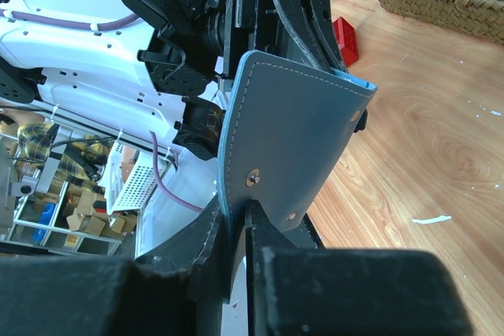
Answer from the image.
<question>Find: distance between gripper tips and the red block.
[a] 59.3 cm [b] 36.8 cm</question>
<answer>b</answer>
